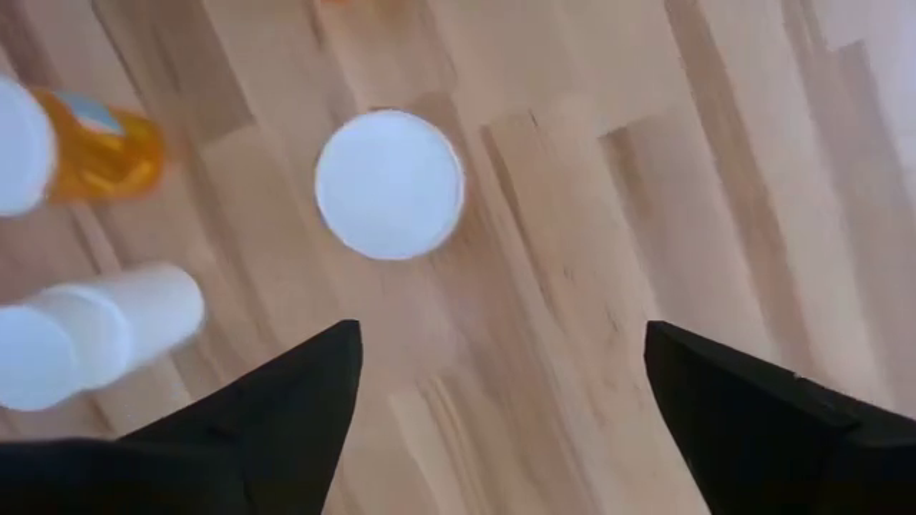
To drag the bottle at (80, 148) away from the centre of the photo, which way should it be pulled, right or left? left
Is the x-value of the bottle at (80, 148) larger than that of the white cap at (390, 176) in the image? no
